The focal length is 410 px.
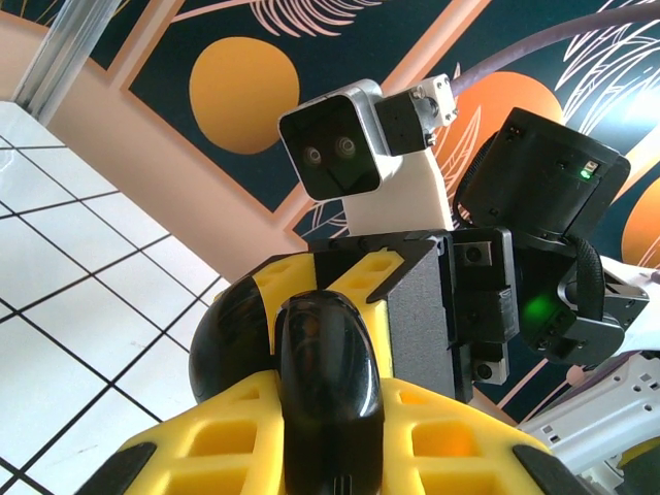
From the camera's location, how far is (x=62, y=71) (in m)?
0.64

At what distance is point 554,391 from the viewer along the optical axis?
28.23 inches

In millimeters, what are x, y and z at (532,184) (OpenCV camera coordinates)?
(101, -32, 200)

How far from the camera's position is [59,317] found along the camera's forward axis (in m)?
0.37

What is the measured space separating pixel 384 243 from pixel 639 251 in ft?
2.28

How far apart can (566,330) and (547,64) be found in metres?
0.52

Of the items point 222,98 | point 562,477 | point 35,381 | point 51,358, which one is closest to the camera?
point 562,477

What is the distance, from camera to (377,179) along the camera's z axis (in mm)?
163

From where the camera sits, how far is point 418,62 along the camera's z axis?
1.992 ft

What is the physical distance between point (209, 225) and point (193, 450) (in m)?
0.66

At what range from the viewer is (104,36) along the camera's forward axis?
25.06 inches

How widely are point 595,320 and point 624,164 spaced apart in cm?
8.5

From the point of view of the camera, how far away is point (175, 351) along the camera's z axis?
44.6 cm

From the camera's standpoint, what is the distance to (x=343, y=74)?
0.62 m

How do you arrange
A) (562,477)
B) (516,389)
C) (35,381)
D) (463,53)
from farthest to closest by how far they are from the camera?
(516,389)
(463,53)
(35,381)
(562,477)

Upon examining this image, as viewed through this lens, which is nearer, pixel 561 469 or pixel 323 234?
pixel 561 469

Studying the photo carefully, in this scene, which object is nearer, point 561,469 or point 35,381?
point 561,469

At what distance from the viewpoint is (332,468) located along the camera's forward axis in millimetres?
69

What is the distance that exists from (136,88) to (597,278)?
2.255ft

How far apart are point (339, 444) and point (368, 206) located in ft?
0.44

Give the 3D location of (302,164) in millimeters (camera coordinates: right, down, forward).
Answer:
(-11, -37, 179)

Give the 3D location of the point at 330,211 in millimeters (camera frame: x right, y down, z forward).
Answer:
(4, -63, 679)
